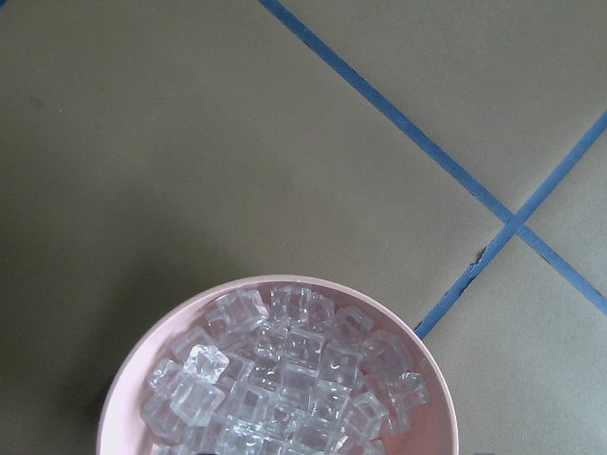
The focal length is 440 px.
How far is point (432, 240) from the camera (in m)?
0.346
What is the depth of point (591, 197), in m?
0.351
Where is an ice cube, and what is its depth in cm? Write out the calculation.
Position in the image: (207, 362)
Opposite edges: (190, 354), (223, 370)
Span in pixels = √((223 - 190)² + (370 - 354)²) = 37 px
True span ≈ 2.4 cm
Depth = focal length × true span / span in pixels = 440 × 2.4 / 37 = 28.5 cm
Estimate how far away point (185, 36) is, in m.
0.333
